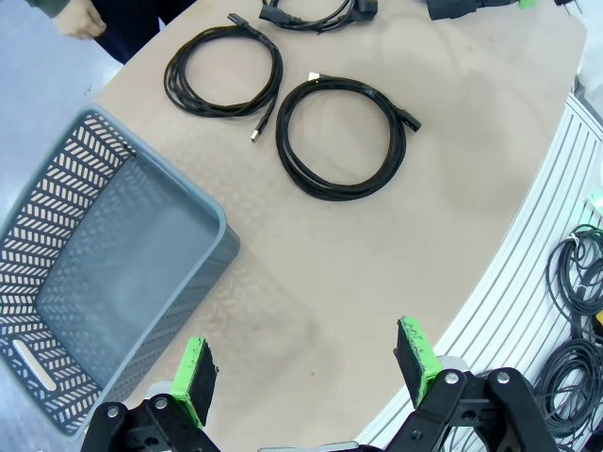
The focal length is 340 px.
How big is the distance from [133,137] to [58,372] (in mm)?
304

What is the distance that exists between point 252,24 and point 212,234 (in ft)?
1.064

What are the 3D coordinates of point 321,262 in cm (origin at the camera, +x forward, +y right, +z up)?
(40.0, 2.5, -3.7)

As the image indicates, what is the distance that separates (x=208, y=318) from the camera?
391 mm

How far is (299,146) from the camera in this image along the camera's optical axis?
420 millimetres

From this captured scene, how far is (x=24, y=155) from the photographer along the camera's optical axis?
132.4 centimetres

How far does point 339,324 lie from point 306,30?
0.412 m

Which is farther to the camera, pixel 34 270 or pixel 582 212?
pixel 582 212

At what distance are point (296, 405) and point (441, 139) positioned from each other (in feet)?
1.273

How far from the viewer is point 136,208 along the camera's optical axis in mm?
408

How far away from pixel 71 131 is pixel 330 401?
43.0 cm

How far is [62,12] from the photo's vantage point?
406mm

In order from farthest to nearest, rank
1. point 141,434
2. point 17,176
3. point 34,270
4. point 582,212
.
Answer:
point 17,176, point 582,212, point 34,270, point 141,434

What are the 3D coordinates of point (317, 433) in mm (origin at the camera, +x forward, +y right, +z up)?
(369, 21, -251)

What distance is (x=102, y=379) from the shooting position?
0.372 meters

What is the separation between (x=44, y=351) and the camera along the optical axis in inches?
13.11

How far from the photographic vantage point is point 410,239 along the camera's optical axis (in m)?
0.403

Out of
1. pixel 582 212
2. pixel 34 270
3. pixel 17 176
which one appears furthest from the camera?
pixel 17 176

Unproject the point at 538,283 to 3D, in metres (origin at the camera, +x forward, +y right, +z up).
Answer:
(0.534, 0.452, -0.102)

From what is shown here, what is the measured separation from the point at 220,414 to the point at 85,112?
38.6 centimetres

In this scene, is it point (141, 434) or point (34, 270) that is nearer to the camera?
point (141, 434)

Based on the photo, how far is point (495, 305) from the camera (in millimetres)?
531
